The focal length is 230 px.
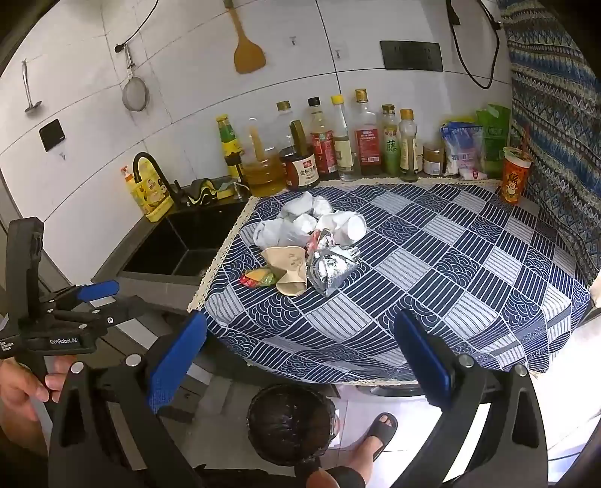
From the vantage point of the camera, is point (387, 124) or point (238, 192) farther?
point (238, 192)

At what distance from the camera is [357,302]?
13.61 inches

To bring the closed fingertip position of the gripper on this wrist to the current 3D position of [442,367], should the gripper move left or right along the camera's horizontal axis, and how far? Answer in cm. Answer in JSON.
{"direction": "right", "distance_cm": 5.3}

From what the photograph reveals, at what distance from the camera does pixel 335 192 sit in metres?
0.600

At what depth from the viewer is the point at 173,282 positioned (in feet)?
1.608

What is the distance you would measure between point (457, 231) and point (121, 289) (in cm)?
87.5

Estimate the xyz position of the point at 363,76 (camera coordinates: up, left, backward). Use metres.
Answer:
(0.464, -0.177, -0.475)

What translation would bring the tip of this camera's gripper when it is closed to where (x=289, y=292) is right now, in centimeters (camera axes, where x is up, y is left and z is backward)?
(-3.5, 1.5, -24.6)

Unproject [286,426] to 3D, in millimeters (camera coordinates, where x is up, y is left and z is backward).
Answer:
(-554, 35, -564)

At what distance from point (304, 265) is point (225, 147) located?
49.7 cm

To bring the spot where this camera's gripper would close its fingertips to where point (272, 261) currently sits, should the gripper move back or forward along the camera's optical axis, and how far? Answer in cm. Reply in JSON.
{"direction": "forward", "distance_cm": 24.5}

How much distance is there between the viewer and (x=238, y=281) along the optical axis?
43.5 cm

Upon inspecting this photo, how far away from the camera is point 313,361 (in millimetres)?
461

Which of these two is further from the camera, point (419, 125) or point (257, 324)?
point (419, 125)

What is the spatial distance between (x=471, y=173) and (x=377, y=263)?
43.8cm

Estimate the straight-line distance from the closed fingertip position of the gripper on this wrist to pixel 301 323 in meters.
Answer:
0.229

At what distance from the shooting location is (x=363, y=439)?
2.451ft

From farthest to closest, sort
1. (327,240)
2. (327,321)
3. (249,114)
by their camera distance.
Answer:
(249,114) > (327,240) > (327,321)

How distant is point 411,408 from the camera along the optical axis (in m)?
0.783

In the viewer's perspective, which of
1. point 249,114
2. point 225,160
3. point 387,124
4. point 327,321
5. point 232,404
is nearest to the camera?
point 327,321

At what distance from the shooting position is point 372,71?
0.458 metres

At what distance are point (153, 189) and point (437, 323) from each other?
37.61 inches

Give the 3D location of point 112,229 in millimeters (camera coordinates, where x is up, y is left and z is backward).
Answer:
(71, 677, -642)

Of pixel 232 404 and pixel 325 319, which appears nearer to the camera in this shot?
pixel 325 319

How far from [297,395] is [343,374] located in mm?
199

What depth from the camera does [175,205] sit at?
0.827 metres

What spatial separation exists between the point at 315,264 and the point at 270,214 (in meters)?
0.278
